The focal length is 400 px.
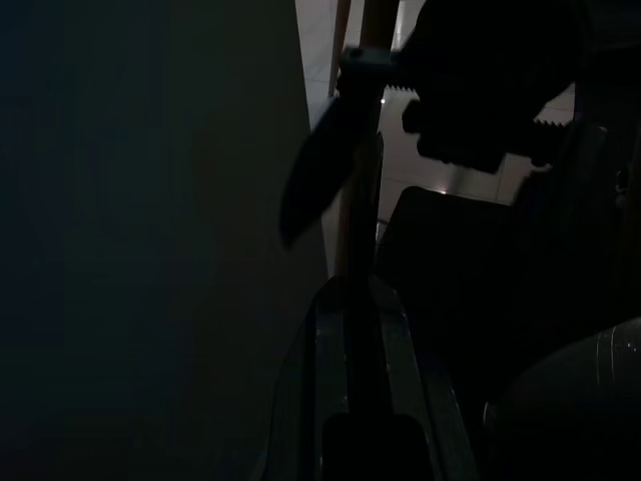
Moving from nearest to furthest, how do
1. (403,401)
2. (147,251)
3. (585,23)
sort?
(403,401), (585,23), (147,251)

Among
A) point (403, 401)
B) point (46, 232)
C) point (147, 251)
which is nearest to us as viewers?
point (403, 401)

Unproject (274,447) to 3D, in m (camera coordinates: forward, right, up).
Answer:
(0.064, -0.007, -0.032)

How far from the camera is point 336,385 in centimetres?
7.0

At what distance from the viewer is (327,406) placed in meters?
0.067

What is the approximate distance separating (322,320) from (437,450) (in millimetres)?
33

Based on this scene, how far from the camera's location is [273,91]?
44.2cm

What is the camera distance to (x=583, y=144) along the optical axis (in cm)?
13.4

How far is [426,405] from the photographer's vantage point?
68 mm

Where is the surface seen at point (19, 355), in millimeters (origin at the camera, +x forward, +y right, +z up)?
(250, -189, -71)

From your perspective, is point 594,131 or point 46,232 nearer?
point 594,131

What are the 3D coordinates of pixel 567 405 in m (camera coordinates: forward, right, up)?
(0.279, 0.171, -0.114)

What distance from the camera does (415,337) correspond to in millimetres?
79

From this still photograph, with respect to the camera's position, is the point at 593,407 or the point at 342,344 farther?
the point at 593,407

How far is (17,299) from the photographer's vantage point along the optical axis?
0.239 m

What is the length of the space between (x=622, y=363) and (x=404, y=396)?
0.887 ft

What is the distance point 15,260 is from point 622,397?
1.246 ft

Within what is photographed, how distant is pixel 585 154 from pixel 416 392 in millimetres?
113

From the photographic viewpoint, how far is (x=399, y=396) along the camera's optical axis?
6.8 centimetres

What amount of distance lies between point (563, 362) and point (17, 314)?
372mm

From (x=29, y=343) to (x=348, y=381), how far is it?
0.267 metres

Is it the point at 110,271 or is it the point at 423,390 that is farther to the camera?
the point at 110,271

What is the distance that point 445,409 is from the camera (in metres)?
0.068
